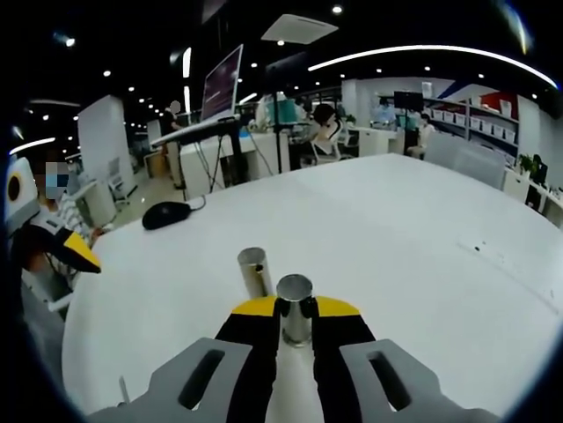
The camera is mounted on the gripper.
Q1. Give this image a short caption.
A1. Gripper at work in an office

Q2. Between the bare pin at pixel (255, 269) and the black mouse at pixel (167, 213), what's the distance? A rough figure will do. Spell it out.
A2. twenty-eight centimetres

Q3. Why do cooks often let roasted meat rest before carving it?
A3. So it keeps more of its juices

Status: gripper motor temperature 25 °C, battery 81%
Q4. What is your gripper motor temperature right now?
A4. My gripper motor is at 25 °C.

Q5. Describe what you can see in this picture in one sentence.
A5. My gripper's yellow-tipped jaws are at a metal cylinder on a white table, with another cylinder next to it and a busy open-plan office in the background.

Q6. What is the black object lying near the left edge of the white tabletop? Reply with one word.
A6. Mouse

